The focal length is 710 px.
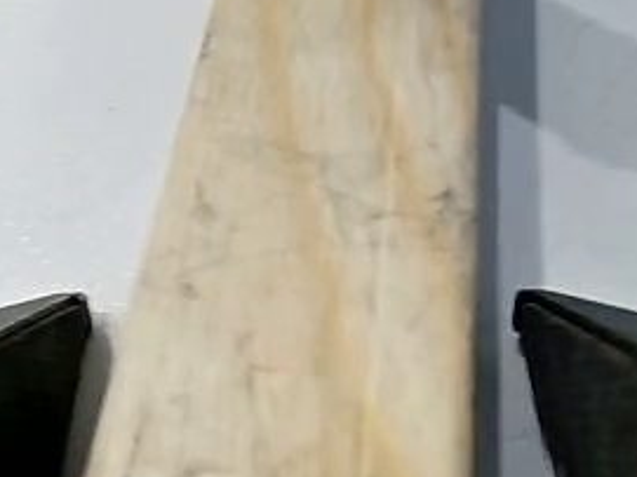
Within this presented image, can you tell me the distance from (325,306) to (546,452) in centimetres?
4.0

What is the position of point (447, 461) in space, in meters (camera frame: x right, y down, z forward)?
(0.013, 0.023, 0.074)

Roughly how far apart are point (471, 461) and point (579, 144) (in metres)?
0.06

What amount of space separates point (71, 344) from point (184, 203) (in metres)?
0.02

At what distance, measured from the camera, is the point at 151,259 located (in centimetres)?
8.6

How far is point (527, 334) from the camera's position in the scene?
9.8 centimetres

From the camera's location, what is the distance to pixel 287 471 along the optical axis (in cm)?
7.3

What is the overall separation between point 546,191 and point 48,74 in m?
0.08

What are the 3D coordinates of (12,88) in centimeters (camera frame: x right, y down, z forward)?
(-5.0, -2.5, 11.8)

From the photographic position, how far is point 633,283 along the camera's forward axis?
0.353 ft

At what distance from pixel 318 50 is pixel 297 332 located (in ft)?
0.13

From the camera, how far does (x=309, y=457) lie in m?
0.07

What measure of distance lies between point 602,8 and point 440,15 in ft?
0.14

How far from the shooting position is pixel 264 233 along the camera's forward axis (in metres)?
0.09

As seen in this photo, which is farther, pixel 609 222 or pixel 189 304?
pixel 609 222

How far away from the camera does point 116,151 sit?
0.12 m

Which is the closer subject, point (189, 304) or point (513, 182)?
point (189, 304)

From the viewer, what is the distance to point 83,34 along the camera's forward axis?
12.4 cm

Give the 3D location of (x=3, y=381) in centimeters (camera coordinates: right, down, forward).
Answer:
(-3.3, 1.5, 7.5)

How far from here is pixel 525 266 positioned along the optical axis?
108 millimetres
